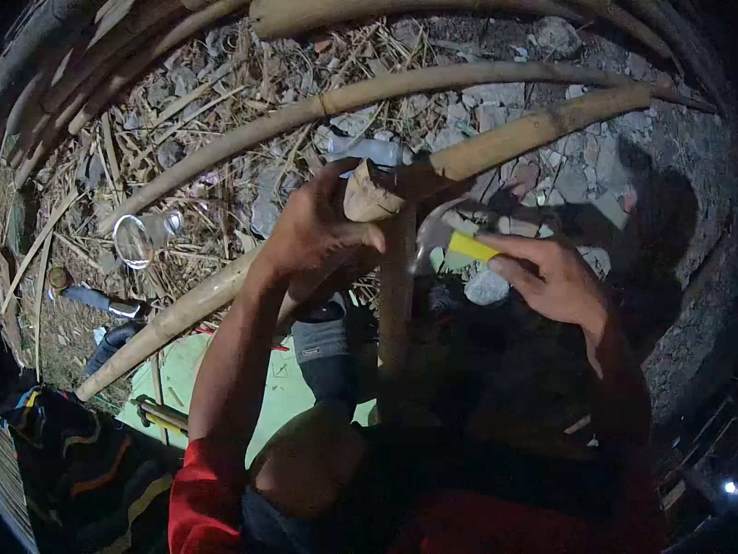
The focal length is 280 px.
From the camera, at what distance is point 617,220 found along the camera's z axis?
1.501 ft

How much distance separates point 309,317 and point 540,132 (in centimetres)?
49.6

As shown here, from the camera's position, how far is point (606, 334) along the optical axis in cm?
51.9

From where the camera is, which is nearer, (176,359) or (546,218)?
(546,218)

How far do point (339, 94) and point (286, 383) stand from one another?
55.2 centimetres

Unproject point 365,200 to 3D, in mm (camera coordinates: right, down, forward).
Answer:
(-3, -81, 295)

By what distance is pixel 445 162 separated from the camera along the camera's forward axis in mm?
360

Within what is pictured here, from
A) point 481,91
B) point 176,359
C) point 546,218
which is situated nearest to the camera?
point 481,91

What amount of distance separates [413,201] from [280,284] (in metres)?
0.244

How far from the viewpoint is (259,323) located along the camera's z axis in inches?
10.83

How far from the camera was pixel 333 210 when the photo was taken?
29.7 centimetres

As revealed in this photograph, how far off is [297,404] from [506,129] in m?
0.679

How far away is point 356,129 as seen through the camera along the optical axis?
1.292 ft

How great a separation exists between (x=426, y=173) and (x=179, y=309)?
19.39 inches

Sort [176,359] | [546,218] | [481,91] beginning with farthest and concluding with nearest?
1. [176,359]
2. [546,218]
3. [481,91]

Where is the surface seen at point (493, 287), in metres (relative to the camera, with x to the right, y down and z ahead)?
(0.223, 0.020, 0.474)

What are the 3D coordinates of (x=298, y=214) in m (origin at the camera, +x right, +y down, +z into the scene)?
(-0.071, -0.064, 0.277)

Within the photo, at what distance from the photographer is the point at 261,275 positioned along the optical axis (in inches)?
10.62

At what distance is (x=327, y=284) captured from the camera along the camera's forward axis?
0.471m

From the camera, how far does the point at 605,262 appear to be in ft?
1.597

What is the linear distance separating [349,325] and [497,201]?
33.4 centimetres

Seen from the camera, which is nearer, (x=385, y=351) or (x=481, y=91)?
(x=481, y=91)
